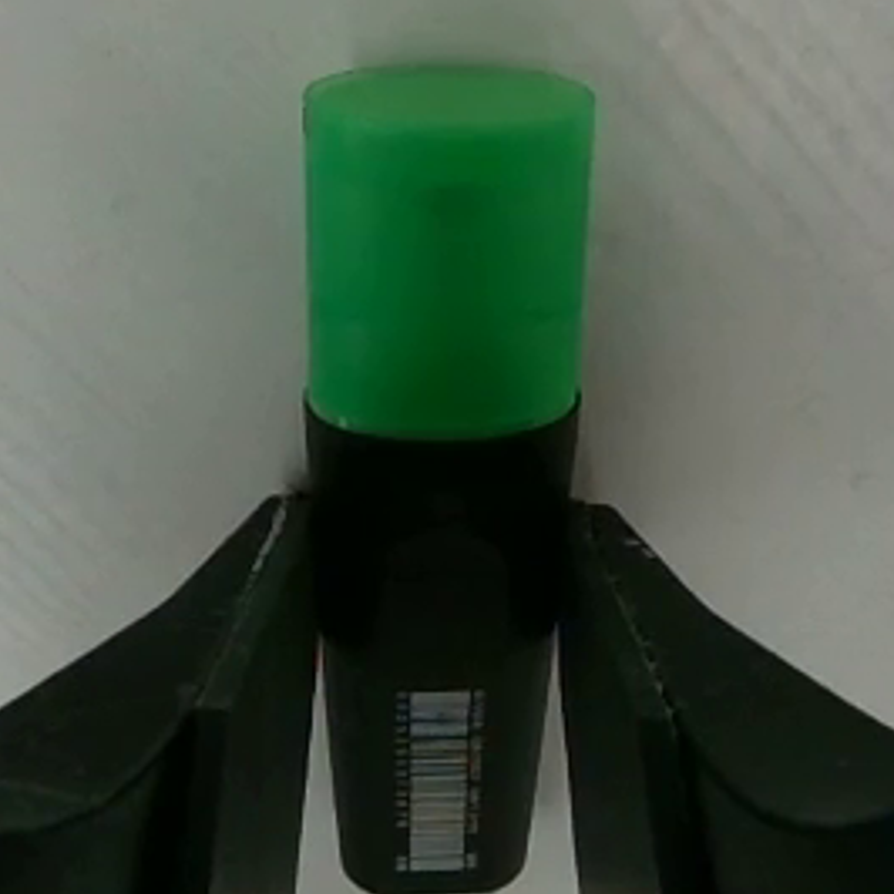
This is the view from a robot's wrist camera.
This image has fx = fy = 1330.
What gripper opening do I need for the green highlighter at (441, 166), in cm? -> about 2.6 cm
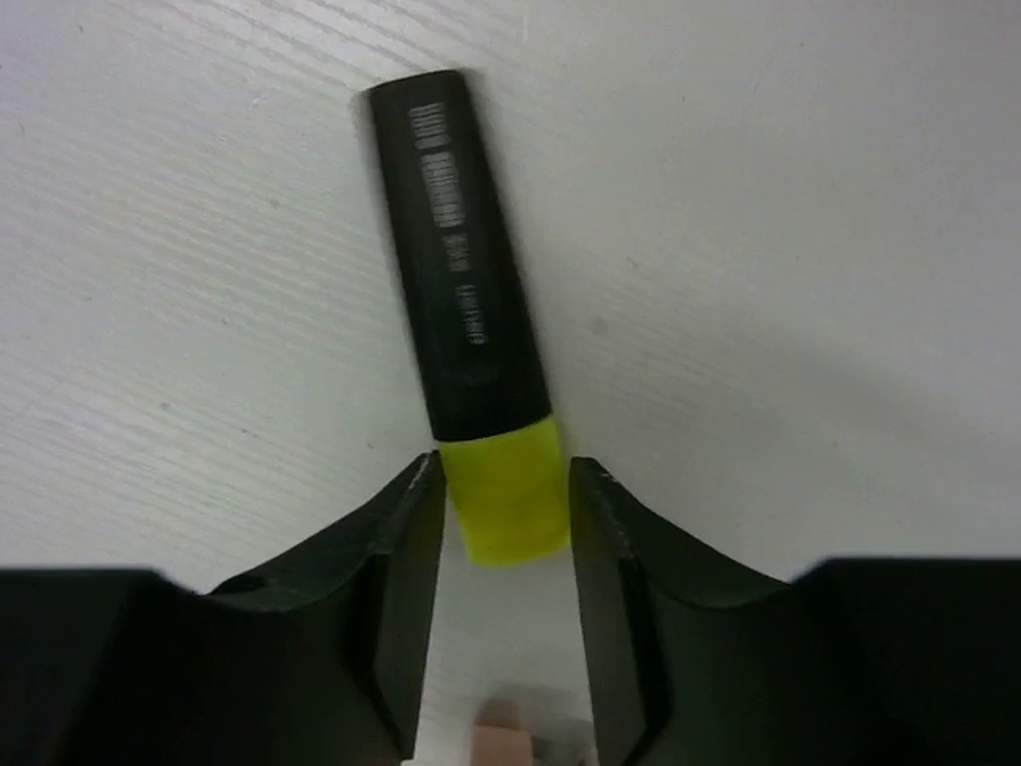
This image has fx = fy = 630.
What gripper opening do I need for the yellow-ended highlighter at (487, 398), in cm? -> about 2.5 cm
